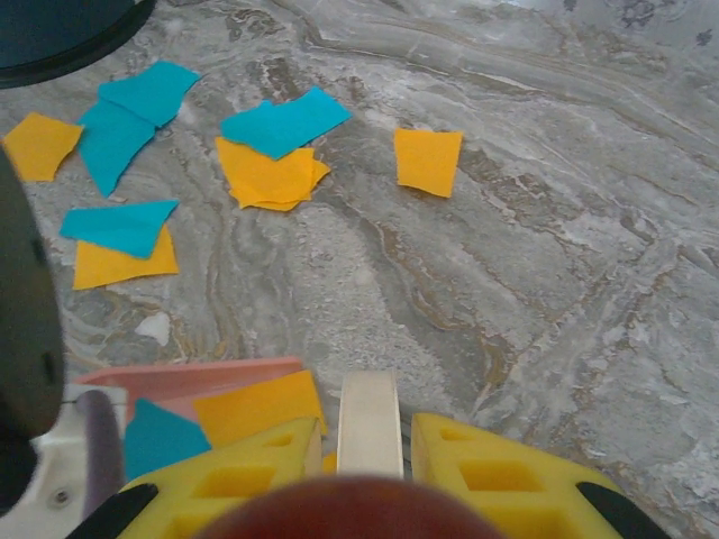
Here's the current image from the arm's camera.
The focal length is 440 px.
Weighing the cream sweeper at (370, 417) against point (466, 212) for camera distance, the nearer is the cream sweeper at (370, 417).
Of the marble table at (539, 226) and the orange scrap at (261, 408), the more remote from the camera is the marble table.
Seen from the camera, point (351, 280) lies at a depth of 27.5 cm.
